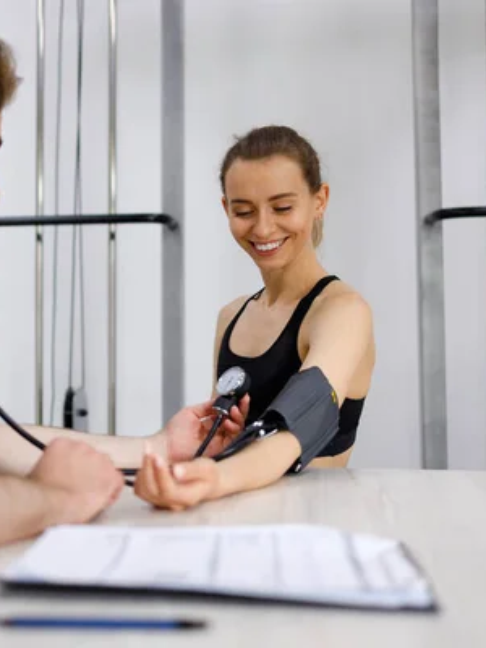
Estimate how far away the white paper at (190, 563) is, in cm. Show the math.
Opposite edges: (7, 566), (436, 596)
True size ≈ 31.7 cm
Size in the image = √((436 - 7)² + (596 - 566)²) = 430 px
Focal length ≈ 850 px
Depth = focal length × true size / size in the image = 850 × 31.7 / 430 = 62.7 cm
